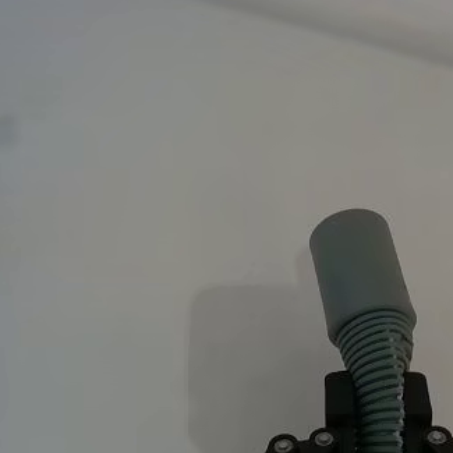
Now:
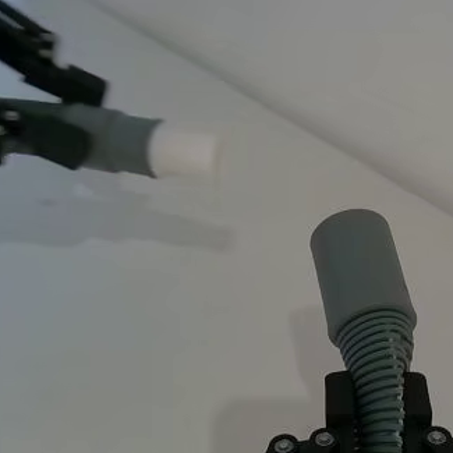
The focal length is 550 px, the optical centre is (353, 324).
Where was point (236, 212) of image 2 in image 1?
[10, 102]
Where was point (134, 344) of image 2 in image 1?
out of view
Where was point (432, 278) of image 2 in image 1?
[292, 108]
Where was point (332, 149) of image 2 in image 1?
out of view
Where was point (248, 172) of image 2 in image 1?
[10, 42]
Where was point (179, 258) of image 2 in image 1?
out of view
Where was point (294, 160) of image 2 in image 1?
[69, 9]
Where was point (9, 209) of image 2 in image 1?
out of view
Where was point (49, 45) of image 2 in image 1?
out of view
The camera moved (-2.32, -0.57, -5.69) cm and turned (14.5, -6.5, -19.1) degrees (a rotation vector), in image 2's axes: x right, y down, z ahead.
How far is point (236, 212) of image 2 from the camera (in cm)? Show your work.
Match in image 1: (10, 102)
Lens distortion: too large to triangulate
Depth ~ 34.5 cm
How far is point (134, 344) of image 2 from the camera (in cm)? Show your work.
Match in image 1: out of view, so can't triangulate
Depth ~ 26.5 cm
